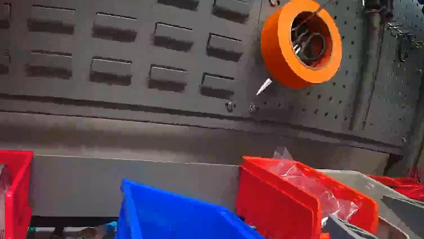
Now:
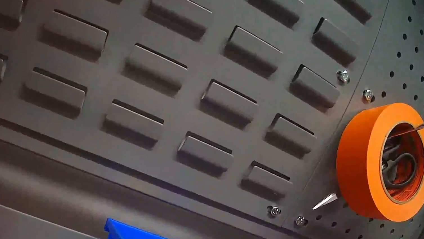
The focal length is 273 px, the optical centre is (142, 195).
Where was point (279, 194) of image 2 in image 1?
[230, 92]
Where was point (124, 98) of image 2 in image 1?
[100, 53]
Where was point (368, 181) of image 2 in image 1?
[287, 61]
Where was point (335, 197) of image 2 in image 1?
[270, 81]
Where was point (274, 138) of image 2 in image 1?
[213, 52]
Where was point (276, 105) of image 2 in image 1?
[207, 27]
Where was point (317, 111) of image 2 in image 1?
[237, 23]
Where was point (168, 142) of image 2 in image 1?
[139, 75]
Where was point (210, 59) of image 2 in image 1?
[151, 8]
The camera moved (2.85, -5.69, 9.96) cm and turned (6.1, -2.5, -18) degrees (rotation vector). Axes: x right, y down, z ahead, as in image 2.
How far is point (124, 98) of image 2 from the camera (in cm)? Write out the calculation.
In image 1: (100, 53)
Lens distortion: too large to triangulate
Depth by eye ~ 23.7 cm
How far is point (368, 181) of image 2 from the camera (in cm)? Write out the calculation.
In image 1: (287, 61)
Lens distortion: too large to triangulate
Depth by eye ~ 21.5 cm
